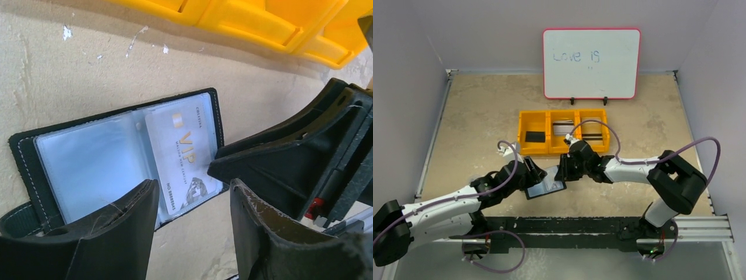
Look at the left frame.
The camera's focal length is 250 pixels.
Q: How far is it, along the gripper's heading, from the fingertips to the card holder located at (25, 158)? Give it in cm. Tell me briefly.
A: Estimated 1.0 centimeters.
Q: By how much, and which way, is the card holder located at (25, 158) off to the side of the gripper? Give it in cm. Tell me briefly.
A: Probably 9.8 centimeters to the left.
